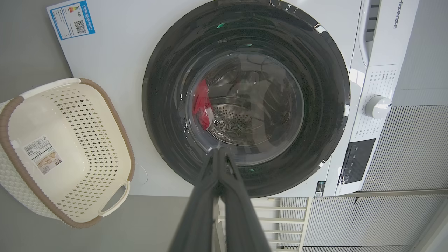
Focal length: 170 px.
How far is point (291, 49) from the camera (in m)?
0.323
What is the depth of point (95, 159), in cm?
45.3
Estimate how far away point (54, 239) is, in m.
0.369
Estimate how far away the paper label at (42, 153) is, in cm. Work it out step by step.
Real size ≈ 7.2 cm
Endpoints: (33, 140), (53, 168)
Apparent size = √((53 - 33)² + (168 - 140)²) = 34 px
Depth = focal length · real size / apparent size = 170 · 7.2 / 34 = 36.0 cm
